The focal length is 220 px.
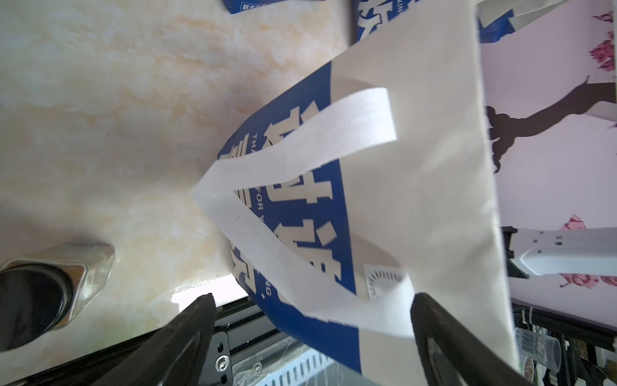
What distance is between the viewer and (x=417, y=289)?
4.27 inches

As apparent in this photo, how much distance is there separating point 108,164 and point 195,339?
0.238 meters

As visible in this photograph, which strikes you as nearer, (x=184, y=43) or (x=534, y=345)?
(x=184, y=43)

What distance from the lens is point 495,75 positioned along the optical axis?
0.677 m

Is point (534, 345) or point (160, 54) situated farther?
point (534, 345)

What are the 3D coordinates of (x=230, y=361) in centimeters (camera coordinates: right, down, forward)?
(-10.3, 21.1, 27.6)

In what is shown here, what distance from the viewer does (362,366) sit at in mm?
131

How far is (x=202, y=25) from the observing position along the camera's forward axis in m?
0.285

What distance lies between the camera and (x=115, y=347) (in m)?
0.224

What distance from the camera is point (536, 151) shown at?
24.01 inches

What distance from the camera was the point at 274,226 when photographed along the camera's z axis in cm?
17.5

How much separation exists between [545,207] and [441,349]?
0.808 metres

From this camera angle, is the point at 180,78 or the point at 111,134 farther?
the point at 180,78

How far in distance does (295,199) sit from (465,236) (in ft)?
0.330

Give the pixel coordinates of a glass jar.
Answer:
(50, 290)

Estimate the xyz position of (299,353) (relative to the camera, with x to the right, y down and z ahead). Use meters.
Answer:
(-0.016, 0.229, 0.314)

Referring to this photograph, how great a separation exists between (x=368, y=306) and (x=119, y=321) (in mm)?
270

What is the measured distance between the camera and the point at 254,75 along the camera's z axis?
1.036 ft
